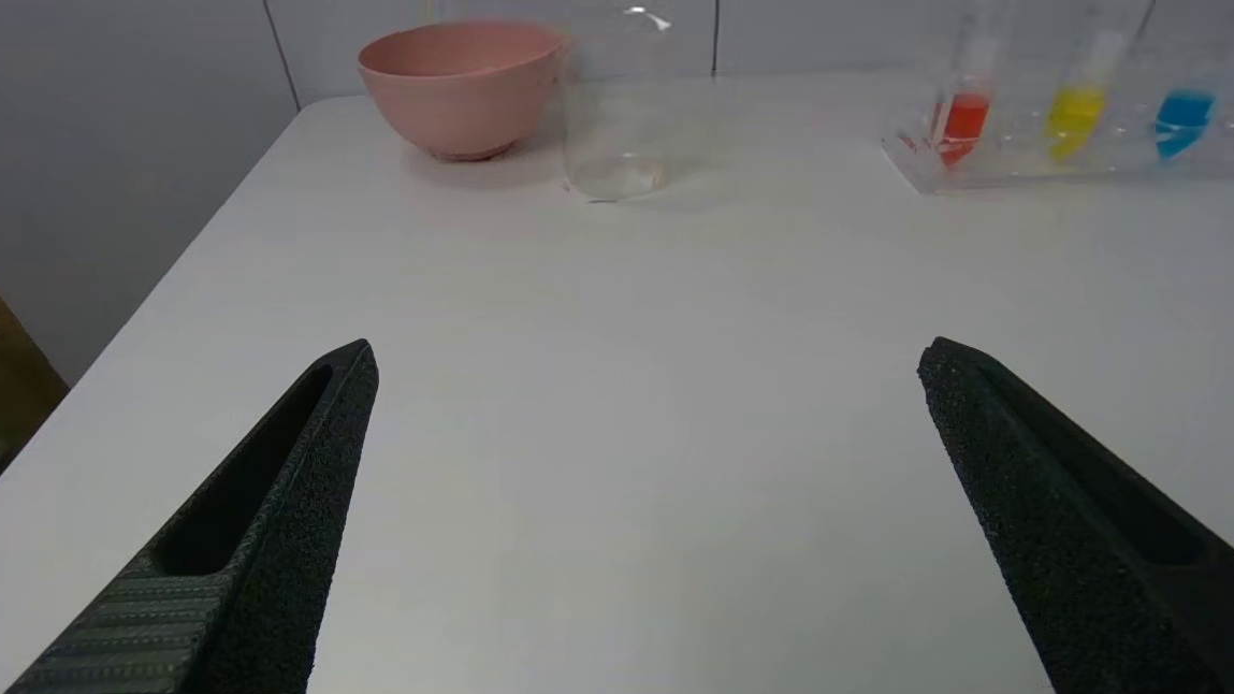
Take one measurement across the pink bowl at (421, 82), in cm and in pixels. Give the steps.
Real size ≈ 12.9 cm
Opposite edges: (368, 91), (550, 91)
Size in the image = 550 - 368 = 182 px
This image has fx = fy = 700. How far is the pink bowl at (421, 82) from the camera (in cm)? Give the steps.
Depth = focal length × real size / size in the image = 700 × 12.9 / 182 = 49.6 cm
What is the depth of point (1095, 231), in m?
0.411
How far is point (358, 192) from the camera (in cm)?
50.0
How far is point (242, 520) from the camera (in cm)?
8.2
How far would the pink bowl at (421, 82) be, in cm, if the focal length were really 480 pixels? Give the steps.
Depth = focal length × real size / size in the image = 480 × 12.9 / 182 = 34.0 cm
